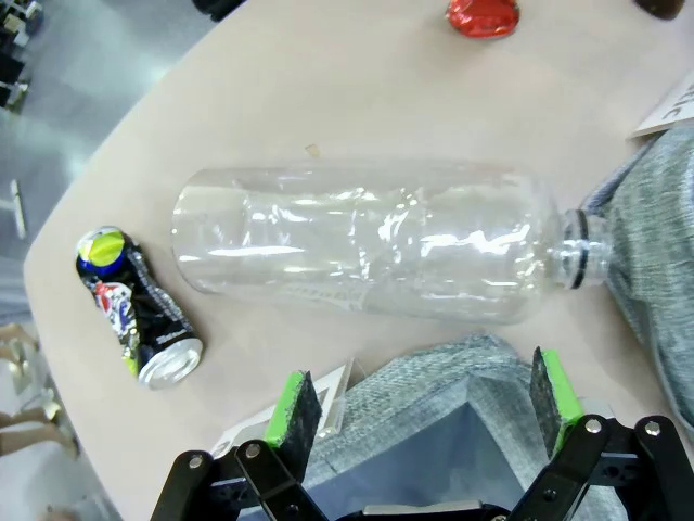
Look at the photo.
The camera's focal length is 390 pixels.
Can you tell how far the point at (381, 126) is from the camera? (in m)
0.262
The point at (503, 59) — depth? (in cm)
24.1
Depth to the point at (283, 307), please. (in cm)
26.9
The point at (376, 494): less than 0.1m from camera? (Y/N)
N
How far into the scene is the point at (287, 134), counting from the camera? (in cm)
28.2
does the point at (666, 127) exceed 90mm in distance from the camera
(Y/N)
Y
